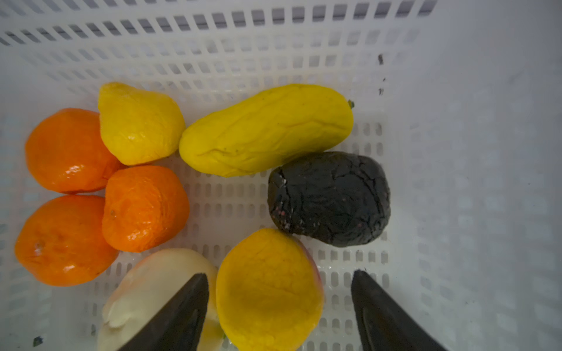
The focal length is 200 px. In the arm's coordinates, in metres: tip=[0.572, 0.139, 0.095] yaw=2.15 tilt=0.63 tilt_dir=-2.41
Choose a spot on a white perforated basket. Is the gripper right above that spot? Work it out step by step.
White perforated basket: pixel (447, 71)
Spot straight below the gripper: (277, 276)
Gap right in the picture ≈ 0.100 m
Gap up in the picture ≈ 0.105 m
Picture right, in the arm's axes = (cos(yaw), sin(yaw)) = (cos(2.15), sin(2.15)) = (-0.547, 0.837)
Picture up, in the arm's axes = (-sin(yaw), cos(yaw)) = (-0.837, -0.547)
Move = gap right × picture right + gap up × picture up = 0.100 × (-0.547, 0.837) + 0.105 × (-0.837, -0.547) = (-0.143, 0.026) m
Goal = tip + move = (0.572, 0.139) + (-0.143, 0.026) = (0.429, 0.165) m
Distance to move = √((-0.143)² + 0.026²) = 0.145 m
Lined up (within 0.02 m)? 0.145 ≥ 0.02, so no
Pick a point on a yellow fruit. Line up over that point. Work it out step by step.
Yellow fruit: pixel (141, 118)
Spot straight below the gripper: (277, 276)
Gap right in the picture ≈ -0.090 m
Gap up in the picture ≈ 0.086 m
Picture right, in the arm's axes = (cos(yaw), sin(yaw)) = (cos(2.15), sin(2.15)) = (-0.547, 0.837)
Picture up, in the arm's axes = (-sin(yaw), cos(yaw)) = (-0.837, -0.547)
Move = gap right × picture right + gap up × picture up = -0.090 × (-0.547, 0.837) + 0.086 × (-0.837, -0.547) = (-0.023, -0.122) m
Goal = tip + move = (0.572, 0.139) + (-0.023, -0.122) = (0.549, 0.017) m
Distance to move = √((-0.023)² + (-0.122)²) = 0.124 m
Lined up before the move (within 0.02 m)? 0.124 ≥ 0.02, so no
